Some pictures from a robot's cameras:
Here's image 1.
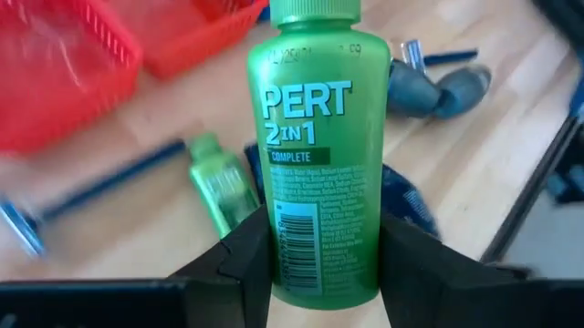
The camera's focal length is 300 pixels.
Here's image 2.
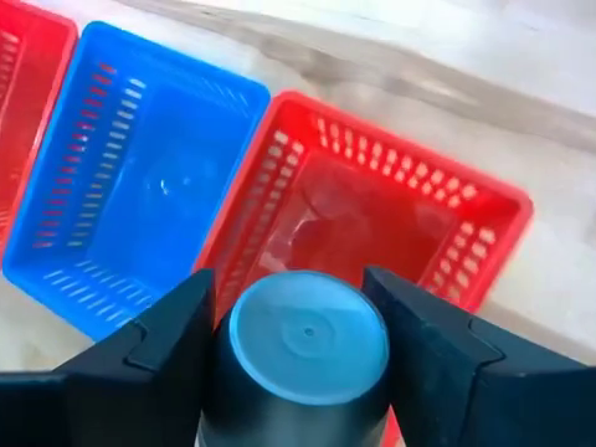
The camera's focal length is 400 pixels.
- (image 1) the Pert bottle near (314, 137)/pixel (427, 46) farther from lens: Pixel (427, 46)
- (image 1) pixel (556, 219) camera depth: 34.0cm
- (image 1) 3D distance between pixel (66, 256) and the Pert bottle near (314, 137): 20.9cm
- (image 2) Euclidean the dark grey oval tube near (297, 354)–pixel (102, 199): 22.5cm
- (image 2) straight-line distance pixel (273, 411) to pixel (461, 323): 3.7cm
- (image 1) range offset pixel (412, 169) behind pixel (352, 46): 22.8cm
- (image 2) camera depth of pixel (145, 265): 25.8cm
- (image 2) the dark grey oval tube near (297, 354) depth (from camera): 7.8cm
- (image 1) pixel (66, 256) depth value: 19.4cm
